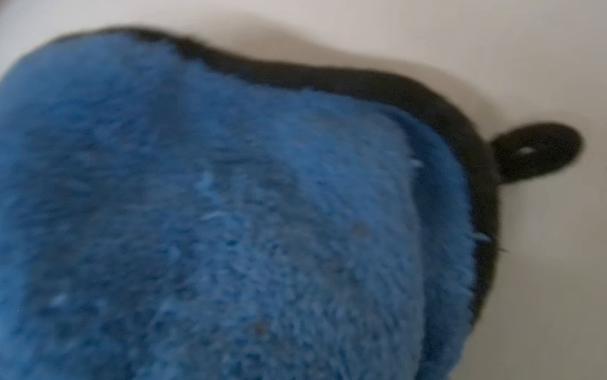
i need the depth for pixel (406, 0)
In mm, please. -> 141 mm.
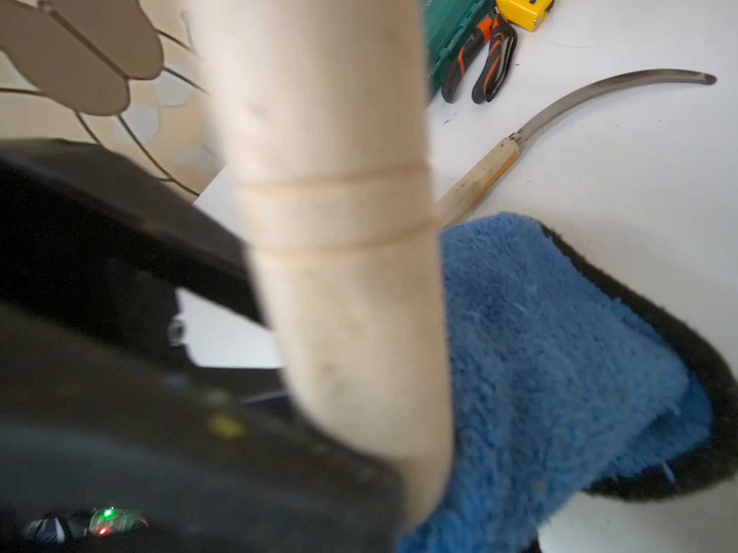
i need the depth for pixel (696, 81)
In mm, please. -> 229 mm.
